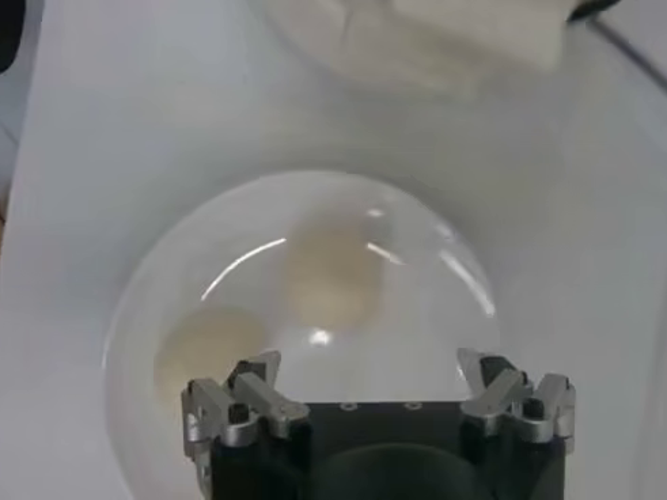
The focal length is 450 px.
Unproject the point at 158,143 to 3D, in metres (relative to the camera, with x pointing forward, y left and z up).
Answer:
(0.339, 0.130, 0.079)

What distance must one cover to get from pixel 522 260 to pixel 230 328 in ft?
0.862

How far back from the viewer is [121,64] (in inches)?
13.16

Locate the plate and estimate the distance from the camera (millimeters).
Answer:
(141, 313), 326 millimeters

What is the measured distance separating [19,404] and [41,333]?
0.052 m

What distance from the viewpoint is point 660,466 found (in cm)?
43.7

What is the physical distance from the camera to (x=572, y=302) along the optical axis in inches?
16.28

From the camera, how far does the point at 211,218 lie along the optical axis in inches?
12.98

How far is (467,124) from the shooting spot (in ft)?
1.280

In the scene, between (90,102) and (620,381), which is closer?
(90,102)

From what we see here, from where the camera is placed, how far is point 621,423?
0.427 metres

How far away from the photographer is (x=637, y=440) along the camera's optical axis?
43.2cm

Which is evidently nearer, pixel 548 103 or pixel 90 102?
pixel 90 102

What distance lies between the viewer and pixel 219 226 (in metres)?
0.333

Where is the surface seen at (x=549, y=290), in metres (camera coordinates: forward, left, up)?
(0.408, -0.201, -0.037)

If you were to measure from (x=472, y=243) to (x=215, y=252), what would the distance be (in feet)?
0.713

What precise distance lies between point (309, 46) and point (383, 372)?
0.272m
